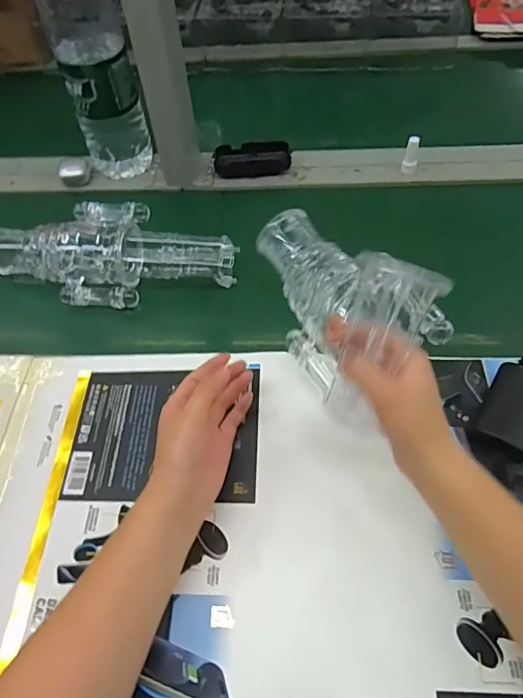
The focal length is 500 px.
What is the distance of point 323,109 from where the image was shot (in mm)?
1050

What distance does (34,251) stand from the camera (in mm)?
582

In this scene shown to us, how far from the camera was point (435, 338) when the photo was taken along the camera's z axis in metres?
0.417

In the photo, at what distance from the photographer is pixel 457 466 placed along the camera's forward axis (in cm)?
34.4

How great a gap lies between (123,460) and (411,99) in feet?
3.007

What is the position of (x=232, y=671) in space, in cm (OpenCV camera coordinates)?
(-2.2, 24.6, 36.7)

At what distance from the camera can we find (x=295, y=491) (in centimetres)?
44.3

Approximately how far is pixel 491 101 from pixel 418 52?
0.220 m

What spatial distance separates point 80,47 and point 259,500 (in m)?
0.572

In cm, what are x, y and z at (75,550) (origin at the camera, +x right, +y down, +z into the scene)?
(-16.1, 17.4, 42.0)

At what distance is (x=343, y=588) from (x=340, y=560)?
0.022 metres

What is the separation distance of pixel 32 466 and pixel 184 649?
0.734 feet

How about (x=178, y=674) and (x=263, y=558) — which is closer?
(x=178, y=674)

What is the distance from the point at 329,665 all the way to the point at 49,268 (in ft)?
1.678

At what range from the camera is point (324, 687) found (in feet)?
1.186

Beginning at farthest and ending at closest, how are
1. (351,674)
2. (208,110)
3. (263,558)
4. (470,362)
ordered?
(208,110) > (470,362) > (263,558) > (351,674)

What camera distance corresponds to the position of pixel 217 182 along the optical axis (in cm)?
72.2

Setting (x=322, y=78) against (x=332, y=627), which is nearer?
(x=332, y=627)

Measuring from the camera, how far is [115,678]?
1.078 feet

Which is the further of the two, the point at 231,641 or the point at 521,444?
the point at 521,444

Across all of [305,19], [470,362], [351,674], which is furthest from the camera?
[305,19]

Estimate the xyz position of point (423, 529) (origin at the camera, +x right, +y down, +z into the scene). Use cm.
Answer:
(13.8, 15.5, 41.8)

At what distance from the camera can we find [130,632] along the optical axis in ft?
1.119
